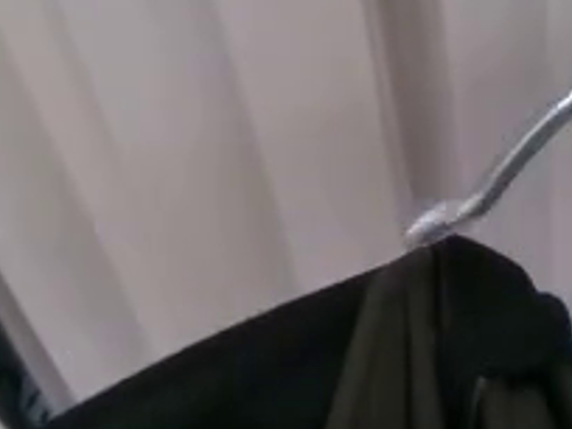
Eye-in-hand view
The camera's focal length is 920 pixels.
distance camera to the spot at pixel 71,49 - 1.13 m
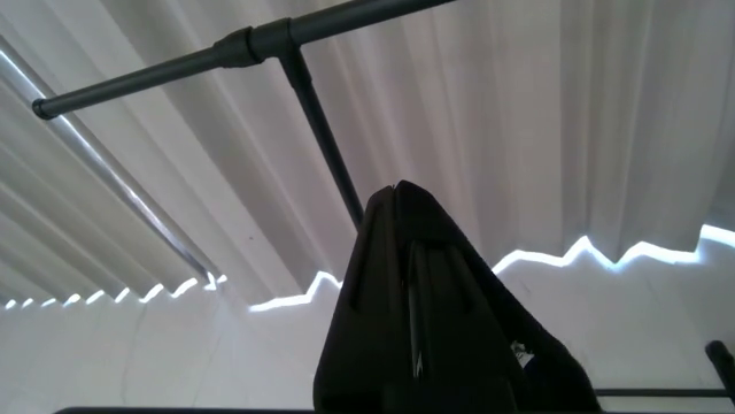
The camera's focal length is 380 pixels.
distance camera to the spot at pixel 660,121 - 1.04 m
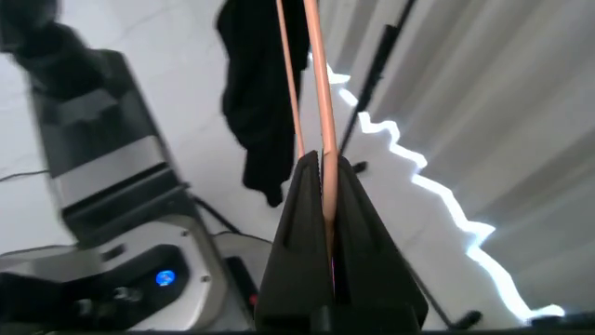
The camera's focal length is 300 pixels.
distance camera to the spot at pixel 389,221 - 1.26 m
